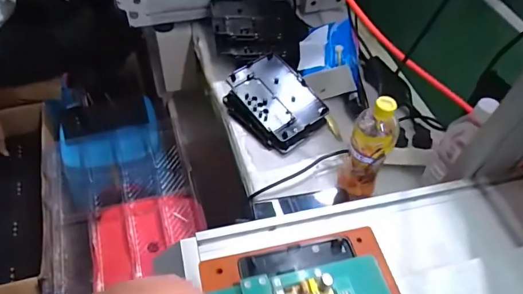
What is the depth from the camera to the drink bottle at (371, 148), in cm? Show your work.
Edges: (387, 96), (352, 200)
Real size across the line of sight ≈ 17.9 cm
Size in pixels = √((387 − 352)² + (200 − 96)²) = 110 px
Focal length ≈ 420 px
Depth = focal length × real size / size in pixels = 420 × 17.9 / 110 = 68.3 cm
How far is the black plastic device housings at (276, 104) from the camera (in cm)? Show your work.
Edges: (241, 67), (303, 139)
Real size across the line of sight ≈ 19.4 cm
Size in pixels = √((303 − 241)² + (139 − 67)²) = 95 px
Depth = focal length × real size / size in pixels = 420 × 19.4 / 95 = 85.8 cm
